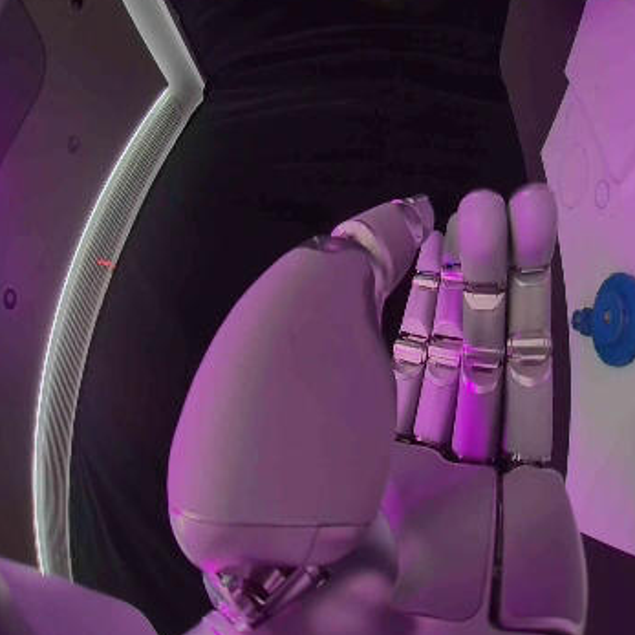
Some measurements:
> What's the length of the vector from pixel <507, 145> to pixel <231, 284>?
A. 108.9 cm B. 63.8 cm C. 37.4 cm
A.
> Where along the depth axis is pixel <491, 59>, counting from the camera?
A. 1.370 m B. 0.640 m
B.
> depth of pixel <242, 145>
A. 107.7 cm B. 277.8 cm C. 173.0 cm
A.
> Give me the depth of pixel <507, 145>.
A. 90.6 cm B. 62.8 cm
B.
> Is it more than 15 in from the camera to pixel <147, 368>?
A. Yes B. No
A.
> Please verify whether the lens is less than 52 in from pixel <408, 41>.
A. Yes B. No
A.
